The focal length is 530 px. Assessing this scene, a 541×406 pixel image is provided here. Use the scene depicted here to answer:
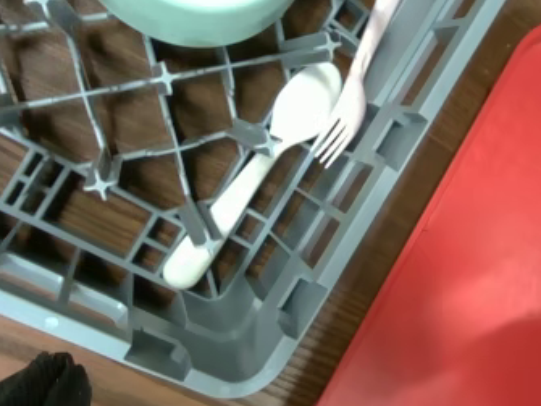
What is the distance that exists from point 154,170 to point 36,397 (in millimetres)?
242

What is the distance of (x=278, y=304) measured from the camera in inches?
10.73

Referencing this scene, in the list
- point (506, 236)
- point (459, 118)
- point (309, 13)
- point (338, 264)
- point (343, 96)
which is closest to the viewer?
point (338, 264)

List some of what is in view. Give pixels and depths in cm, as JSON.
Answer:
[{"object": "fork", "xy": [364, 49], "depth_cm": 30.0}]

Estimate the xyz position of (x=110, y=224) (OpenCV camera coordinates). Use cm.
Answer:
(-9.2, 1.2, 32.2)

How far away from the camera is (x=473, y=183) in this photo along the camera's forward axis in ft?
1.235

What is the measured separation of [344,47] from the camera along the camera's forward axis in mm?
324

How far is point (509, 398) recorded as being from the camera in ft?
1.403

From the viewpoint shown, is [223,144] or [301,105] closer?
[301,105]

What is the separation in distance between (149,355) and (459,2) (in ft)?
0.786

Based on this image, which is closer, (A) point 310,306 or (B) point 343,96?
(A) point 310,306

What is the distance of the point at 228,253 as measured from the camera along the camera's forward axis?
1.105ft

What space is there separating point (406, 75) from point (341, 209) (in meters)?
0.083

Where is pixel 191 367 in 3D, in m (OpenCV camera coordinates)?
(-0.035, 0.076, 0.249)

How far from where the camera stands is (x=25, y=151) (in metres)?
0.304

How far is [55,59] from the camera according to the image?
0.299m

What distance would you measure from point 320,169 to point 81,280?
0.504 ft

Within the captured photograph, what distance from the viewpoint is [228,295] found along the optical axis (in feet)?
1.073
